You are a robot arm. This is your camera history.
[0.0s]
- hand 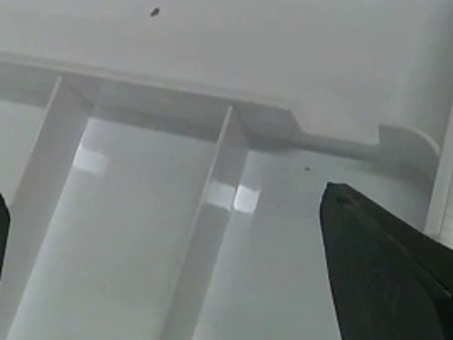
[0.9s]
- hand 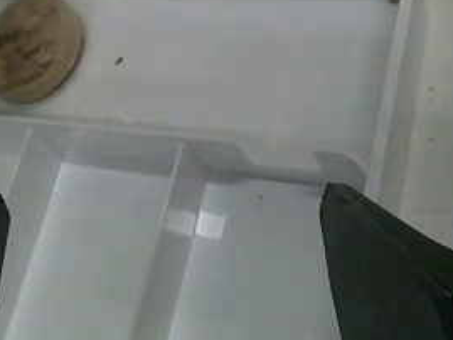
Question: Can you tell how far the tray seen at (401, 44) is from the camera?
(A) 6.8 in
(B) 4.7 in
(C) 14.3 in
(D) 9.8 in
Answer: (D)

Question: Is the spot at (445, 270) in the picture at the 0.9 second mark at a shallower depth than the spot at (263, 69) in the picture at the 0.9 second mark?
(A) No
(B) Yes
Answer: (B)

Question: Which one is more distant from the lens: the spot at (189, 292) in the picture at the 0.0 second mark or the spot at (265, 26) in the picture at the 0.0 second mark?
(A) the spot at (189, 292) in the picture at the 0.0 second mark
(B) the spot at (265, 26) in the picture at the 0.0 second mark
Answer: (B)

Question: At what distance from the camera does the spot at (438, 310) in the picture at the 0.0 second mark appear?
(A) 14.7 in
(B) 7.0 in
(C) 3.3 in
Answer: (C)

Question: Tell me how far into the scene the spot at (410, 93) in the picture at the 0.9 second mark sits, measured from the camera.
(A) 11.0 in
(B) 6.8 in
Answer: (A)

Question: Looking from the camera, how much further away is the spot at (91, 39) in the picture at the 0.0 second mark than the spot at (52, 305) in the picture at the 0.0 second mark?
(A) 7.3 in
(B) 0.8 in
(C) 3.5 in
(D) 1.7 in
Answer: (D)

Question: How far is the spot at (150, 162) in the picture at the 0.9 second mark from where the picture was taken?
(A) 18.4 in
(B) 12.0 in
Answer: (B)

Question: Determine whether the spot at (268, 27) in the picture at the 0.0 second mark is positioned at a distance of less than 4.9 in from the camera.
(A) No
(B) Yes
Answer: (A)

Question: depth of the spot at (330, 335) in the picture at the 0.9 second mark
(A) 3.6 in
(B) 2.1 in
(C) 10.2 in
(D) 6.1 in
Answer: (C)

